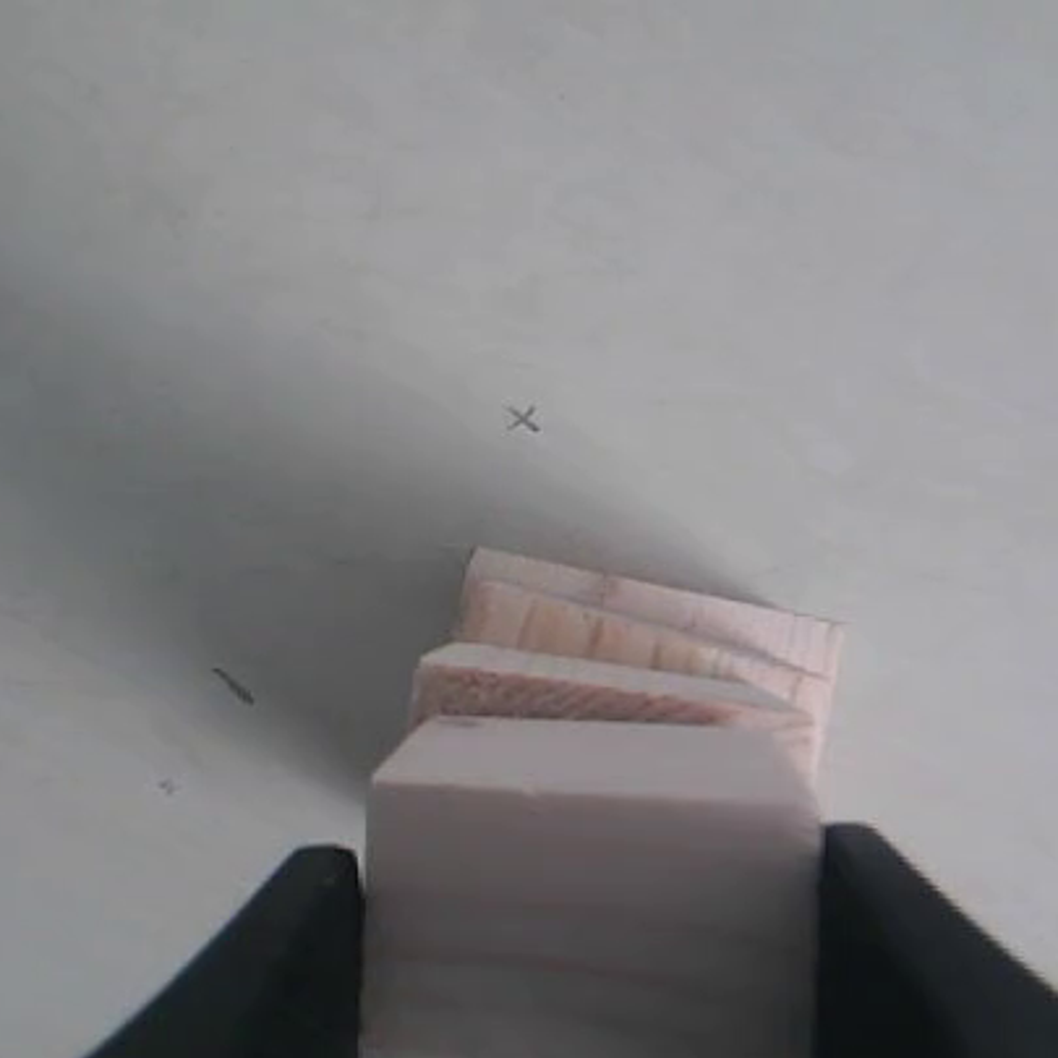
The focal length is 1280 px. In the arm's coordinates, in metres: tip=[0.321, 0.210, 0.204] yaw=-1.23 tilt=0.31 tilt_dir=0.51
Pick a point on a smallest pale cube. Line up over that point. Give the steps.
Smallest pale cube: at (591, 993)
Going straight down, the gripper lands at: (577, 937)
Offset right in the picture ~ 0.001 m
Offset up in the picture ~ -0.003 m
Picture right, in the arm's axes = (cos(yaw), sin(yaw)) = (cos(-1.23), sin(-1.23)) = (0.334, -0.942)
Picture up, in the arm's axes = (-sin(yaw), cos(yaw)) = (0.942, 0.334)
Move = offset right * picture right + offset up * picture up = 0.001 * (0.334, -0.942) + (-0.003) * (0.942, 0.334) = (-0.002, -0.002) m
New position = tip + move = (0.321, 0.210) + (-0.002, -0.002) = (0.319, 0.208) m
Length of the move = sqrt((-0.002)**2 + (-0.002)**2) = 0.003 m
Lined up to begin with (within 0.02 m)? 0.003 < 0.02, so yes
